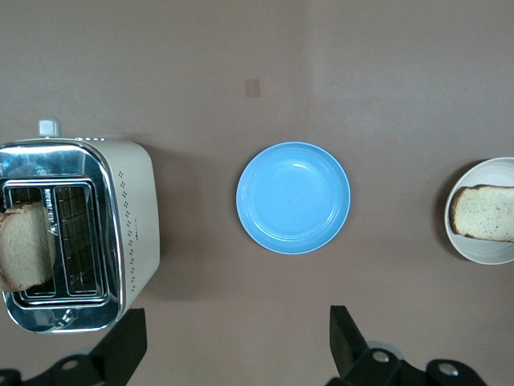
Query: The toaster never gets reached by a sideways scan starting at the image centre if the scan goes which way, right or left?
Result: right
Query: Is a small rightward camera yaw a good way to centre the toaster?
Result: no
